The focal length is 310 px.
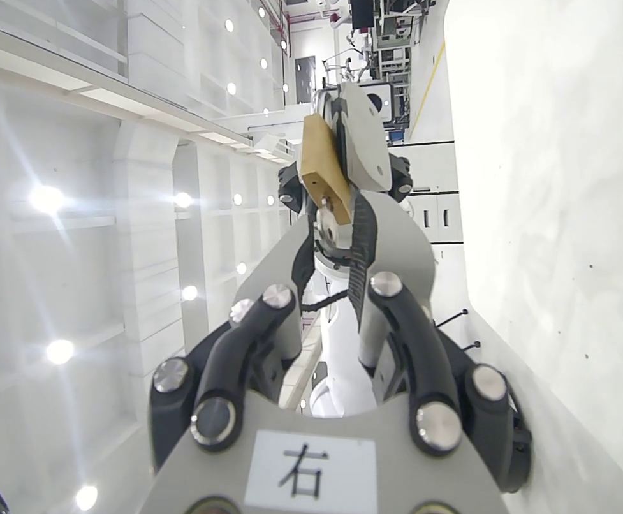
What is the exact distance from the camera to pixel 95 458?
3.295 metres

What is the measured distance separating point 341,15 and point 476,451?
6.835m

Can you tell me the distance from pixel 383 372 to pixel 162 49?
4.636 m

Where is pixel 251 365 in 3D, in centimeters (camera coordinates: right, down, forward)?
(-1.4, 2.5, 7.6)

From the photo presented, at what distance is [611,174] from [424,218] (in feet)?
6.783

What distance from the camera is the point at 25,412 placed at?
8.984 feet

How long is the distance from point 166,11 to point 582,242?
4.889 meters

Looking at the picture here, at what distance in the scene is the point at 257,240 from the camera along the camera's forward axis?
6.004 meters

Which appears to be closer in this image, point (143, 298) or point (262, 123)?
point (143, 298)

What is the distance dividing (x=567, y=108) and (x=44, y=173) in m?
3.844

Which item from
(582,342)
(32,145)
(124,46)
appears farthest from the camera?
(124,46)

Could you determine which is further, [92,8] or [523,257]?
[92,8]

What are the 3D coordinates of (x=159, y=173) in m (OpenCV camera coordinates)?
(-1.917, -1.052, 3.734)

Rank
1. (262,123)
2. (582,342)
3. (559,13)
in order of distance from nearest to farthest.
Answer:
(559,13) < (582,342) < (262,123)

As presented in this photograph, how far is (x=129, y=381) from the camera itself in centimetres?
373.3

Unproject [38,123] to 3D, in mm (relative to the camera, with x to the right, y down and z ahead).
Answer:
(-2613, -1252, 2633)

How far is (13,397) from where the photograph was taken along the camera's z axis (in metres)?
2.706

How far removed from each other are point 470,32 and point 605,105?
338 millimetres

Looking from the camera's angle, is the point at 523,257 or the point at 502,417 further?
the point at 523,257

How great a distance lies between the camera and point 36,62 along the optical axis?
2.036 metres

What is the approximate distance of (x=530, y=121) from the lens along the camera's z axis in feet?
0.931

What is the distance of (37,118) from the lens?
2626 mm

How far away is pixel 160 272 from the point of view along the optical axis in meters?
3.845
